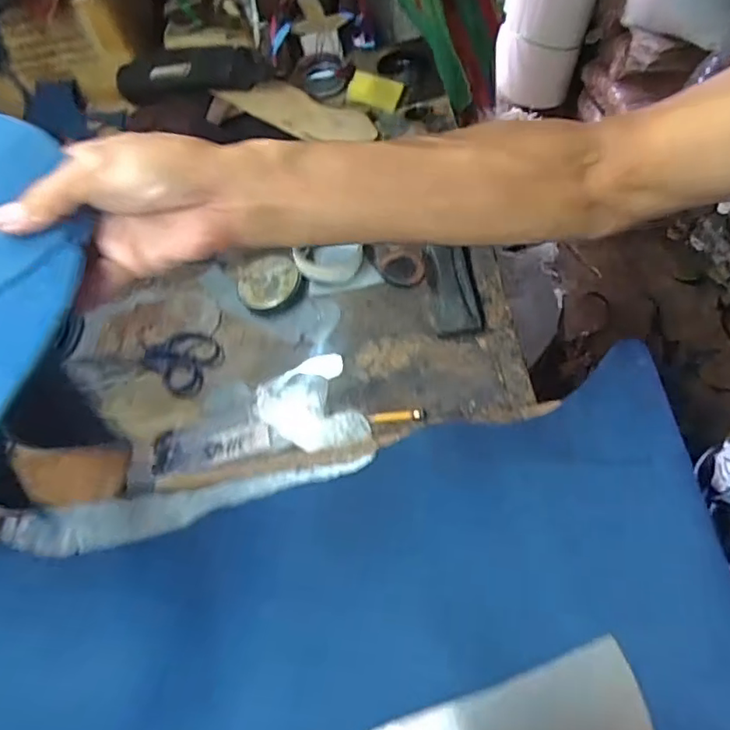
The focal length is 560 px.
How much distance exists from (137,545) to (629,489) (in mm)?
441

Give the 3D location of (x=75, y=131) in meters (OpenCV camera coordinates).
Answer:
(-0.441, -0.369, 0.897)

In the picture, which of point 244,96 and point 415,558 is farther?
point 244,96

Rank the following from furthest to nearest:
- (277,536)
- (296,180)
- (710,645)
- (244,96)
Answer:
(244,96) → (277,536) → (710,645) → (296,180)

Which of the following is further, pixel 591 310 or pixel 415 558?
pixel 591 310

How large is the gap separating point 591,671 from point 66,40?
103.0cm

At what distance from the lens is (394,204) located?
32.6 centimetres

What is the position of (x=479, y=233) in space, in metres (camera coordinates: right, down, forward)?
(0.074, -0.086, 0.347)

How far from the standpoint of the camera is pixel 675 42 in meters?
1.400

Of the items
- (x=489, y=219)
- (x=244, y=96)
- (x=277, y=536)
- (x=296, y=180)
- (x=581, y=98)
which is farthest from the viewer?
(x=581, y=98)

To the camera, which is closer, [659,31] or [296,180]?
[296,180]

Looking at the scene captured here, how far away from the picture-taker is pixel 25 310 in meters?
0.310

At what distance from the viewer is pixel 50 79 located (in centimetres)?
90.4

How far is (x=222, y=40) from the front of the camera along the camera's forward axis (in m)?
0.956

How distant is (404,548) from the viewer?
54.3 cm

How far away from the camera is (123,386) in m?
0.708

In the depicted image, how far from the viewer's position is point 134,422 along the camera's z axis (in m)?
0.684

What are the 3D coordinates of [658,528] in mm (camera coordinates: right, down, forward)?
(257, 138, 490)

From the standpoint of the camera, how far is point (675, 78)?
1481mm

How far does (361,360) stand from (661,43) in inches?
58.54

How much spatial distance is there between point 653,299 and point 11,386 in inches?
60.60

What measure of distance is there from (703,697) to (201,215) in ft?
1.616

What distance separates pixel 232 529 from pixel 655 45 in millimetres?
1689
